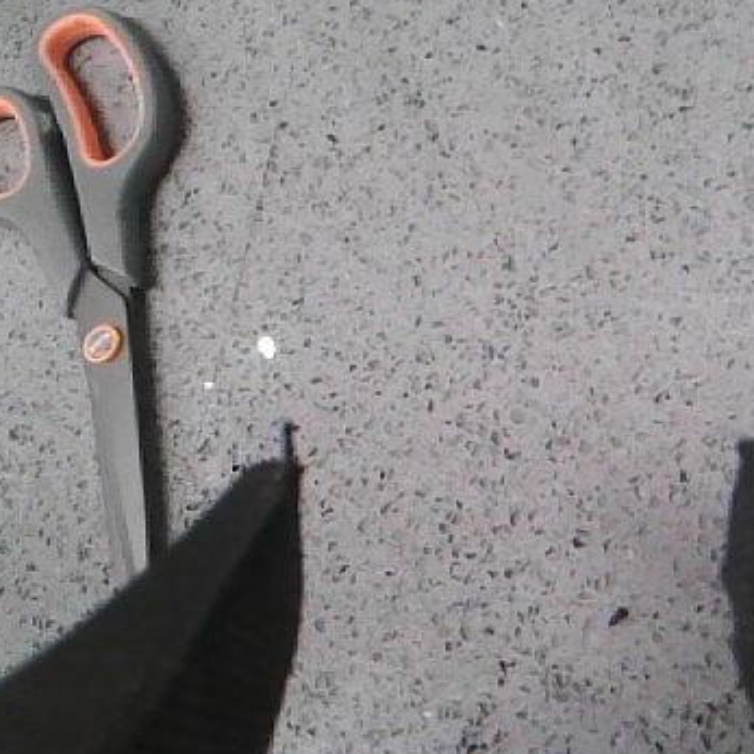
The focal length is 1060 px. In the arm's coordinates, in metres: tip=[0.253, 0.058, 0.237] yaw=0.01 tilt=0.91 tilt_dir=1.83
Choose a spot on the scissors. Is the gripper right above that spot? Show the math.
Scissors: at (79, 198)
Spot straight below the gripper: (710, 663)
Error right in the picture: about -0.161 m
Error up in the picture: about 0.134 m
Picture right, in the arm's axes = (cos(yaw), sin(yaw)) = (cos(0.01), sin(0.01)) = (1.000, 0.010)
Picture up, in the arm's axes = (-sin(yaw), cos(yaw)) = (-0.010, 1.000)
Move = error right * picture right + error up * picture up = -0.161 * (1.000, 0.010) + 0.134 * (-0.010, 1.000) = (-0.162, 0.132) m
Target = tip + move = (0.253, 0.058) + (-0.162, 0.132) = (0.091, 0.190) m
Distance to move = sqrt((-0.162)^2 + 0.132^2) = 0.209 m
Lined up (within 0.02 m)? 0.209 >= 0.02, so no
